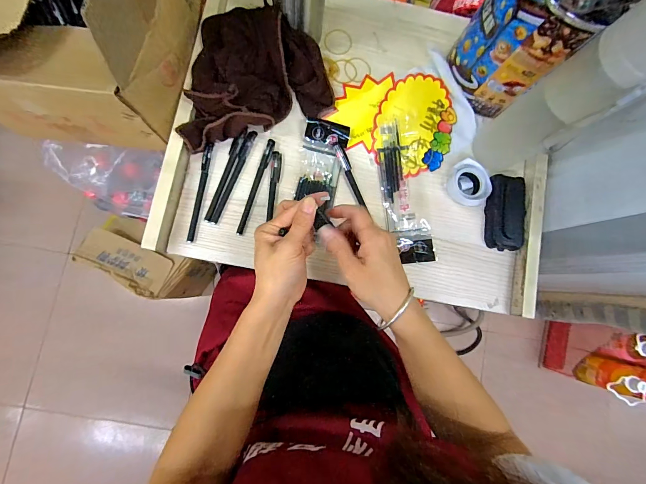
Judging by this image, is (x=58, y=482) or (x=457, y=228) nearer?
(x=457, y=228)

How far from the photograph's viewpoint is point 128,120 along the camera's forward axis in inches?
15.35

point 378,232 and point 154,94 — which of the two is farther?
point 154,94

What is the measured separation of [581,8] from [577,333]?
106.5 cm

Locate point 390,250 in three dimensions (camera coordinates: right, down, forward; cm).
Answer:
(7.0, 0.9, 33.3)

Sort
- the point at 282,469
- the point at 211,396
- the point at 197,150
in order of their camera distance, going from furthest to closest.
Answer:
1. the point at 197,150
2. the point at 211,396
3. the point at 282,469

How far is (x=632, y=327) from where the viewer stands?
563 millimetres

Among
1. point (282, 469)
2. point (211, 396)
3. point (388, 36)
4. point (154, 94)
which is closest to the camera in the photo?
point (282, 469)

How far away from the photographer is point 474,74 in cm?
42.8

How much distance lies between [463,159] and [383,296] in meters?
0.266

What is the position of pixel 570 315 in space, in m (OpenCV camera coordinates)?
(0.513, 0.154, 0.663)

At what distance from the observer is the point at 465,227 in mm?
468

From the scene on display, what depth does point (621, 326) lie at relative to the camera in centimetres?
57.6

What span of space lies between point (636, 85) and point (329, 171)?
0.317 meters

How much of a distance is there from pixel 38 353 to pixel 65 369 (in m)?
0.091

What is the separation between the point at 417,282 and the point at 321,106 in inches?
11.28

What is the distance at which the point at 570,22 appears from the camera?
0.325 meters

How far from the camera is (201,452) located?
1.005 ft

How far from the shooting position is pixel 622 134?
374 mm

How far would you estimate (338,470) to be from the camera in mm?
269

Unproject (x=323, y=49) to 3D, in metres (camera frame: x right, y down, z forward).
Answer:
(0.001, -0.288, 0.478)

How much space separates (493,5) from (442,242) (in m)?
0.290

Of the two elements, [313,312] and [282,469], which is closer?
[282,469]
